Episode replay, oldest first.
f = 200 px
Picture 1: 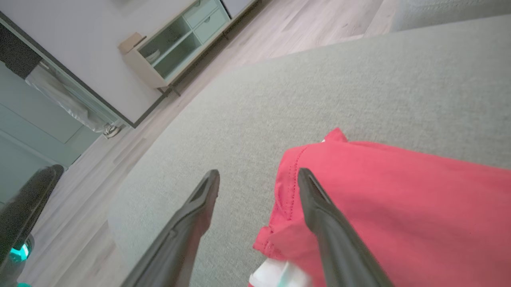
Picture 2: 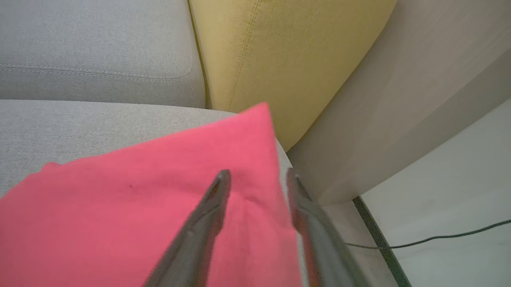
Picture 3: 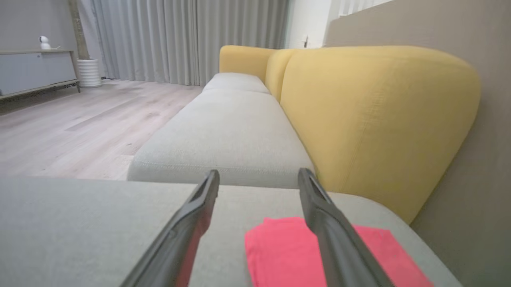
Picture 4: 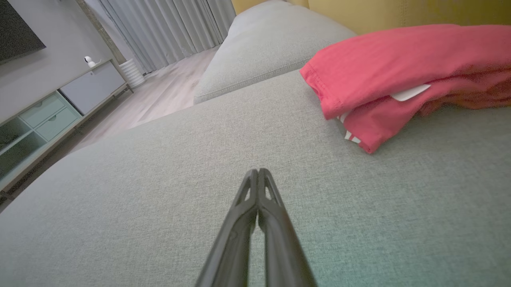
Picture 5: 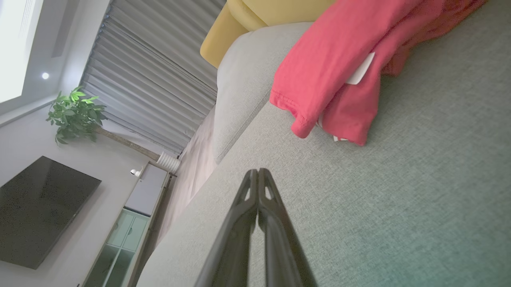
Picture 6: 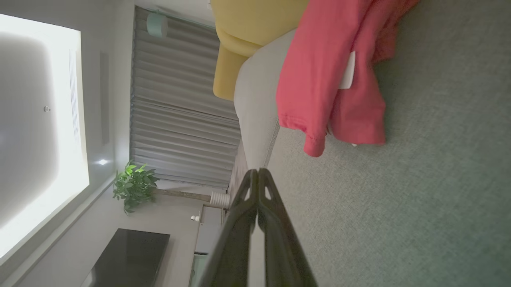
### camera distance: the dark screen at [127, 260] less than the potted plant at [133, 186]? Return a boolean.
true

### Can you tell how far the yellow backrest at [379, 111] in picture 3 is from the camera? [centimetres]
44.2

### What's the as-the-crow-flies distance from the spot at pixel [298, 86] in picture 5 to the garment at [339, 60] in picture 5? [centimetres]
7.1

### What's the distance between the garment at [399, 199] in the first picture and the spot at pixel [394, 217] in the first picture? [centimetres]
1.0

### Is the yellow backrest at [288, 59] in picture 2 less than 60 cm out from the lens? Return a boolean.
true

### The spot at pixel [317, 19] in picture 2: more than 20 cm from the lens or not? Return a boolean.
true

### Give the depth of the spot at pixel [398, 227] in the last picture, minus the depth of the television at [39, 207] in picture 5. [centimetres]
-177.2

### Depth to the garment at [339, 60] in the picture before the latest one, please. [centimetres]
15.6

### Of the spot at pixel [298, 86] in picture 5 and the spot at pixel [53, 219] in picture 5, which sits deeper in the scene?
spot at pixel [53, 219] in picture 5

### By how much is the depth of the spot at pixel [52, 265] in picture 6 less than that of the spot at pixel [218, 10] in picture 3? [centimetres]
80.3

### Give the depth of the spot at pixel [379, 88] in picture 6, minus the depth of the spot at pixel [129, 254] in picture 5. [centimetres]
-180.7

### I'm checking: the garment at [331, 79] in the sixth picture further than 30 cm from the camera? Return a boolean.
false

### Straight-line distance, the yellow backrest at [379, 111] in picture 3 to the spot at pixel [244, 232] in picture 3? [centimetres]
39.8

